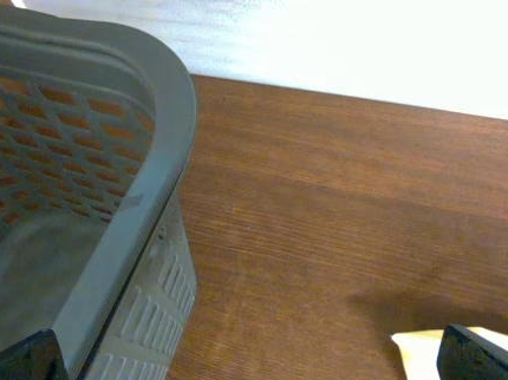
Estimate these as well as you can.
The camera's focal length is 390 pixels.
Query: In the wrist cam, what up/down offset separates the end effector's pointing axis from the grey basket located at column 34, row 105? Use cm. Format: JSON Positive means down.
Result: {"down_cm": -2.1}
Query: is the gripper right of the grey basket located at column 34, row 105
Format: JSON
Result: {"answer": true}
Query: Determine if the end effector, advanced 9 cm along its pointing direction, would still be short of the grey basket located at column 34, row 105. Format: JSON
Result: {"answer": true}
